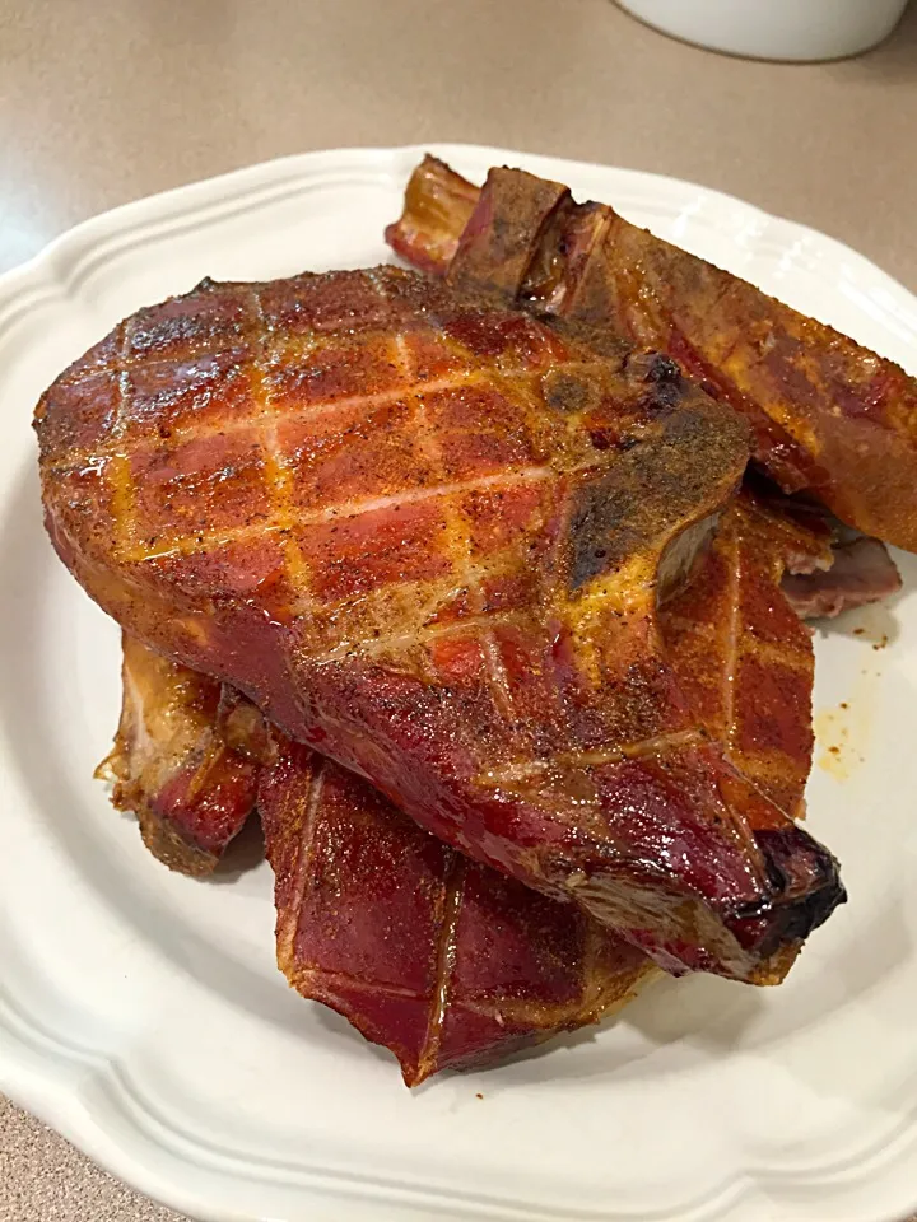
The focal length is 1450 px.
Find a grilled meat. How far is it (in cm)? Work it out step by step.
Location: (438, 581)
Edge pixels: (133, 320), (833, 905)
Size in the image = sqrt((833 - 133)**2 + (905 - 320)**2) = 912 px
Physical size ~ 16.5 cm
Distance from the camera = focal length * physical size / size in the image = 1450 * 16.5 / 912 = 26.2 cm
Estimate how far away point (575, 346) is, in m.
0.295
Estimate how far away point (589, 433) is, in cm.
27.8
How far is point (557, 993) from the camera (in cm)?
26.5
